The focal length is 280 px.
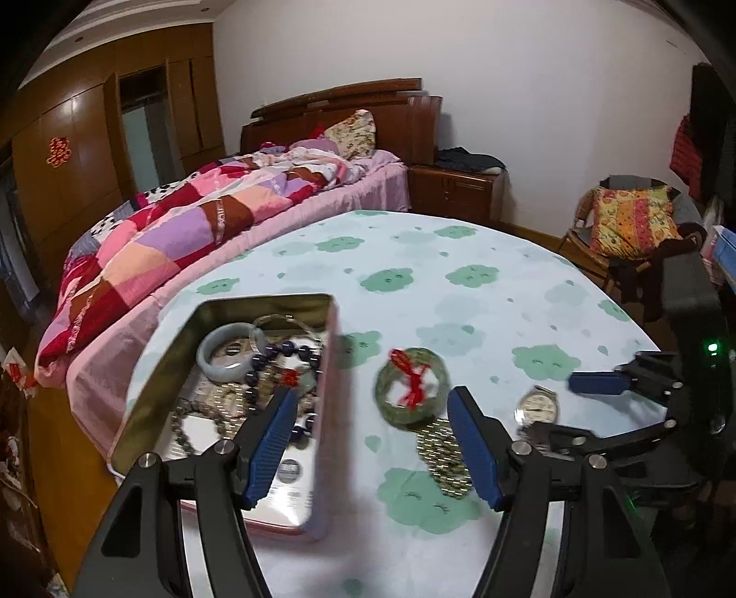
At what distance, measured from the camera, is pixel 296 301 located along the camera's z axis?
10.12 inches

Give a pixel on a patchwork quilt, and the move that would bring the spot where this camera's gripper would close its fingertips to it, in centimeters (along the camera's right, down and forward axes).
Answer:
(207,221), offset (-54.6, -35.6, 66.0)

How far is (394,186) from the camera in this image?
1.459m

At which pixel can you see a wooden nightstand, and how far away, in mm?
(455, 193), 1441 mm

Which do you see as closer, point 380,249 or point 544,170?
point 380,249

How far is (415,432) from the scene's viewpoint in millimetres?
189

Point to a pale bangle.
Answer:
(229, 349)

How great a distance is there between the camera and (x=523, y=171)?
1.441 metres

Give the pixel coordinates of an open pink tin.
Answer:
[329,414]

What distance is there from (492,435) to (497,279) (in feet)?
0.923

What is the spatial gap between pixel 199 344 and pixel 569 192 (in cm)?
196.9

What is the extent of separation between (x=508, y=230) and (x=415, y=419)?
190.6cm

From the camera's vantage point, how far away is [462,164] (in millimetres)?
1399

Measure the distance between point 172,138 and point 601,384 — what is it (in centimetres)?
363.6

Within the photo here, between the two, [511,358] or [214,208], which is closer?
[511,358]

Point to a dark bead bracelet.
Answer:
[275, 354]

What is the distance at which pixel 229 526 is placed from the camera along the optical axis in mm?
45

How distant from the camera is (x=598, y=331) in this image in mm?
232

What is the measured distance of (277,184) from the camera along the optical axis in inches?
42.56

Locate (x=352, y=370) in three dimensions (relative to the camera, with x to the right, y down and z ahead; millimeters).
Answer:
(-16, 45, 239)

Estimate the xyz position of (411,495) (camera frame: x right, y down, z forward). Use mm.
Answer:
(26, 112, 152)

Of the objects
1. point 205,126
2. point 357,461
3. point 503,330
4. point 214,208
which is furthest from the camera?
point 205,126

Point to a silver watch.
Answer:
(533, 406)
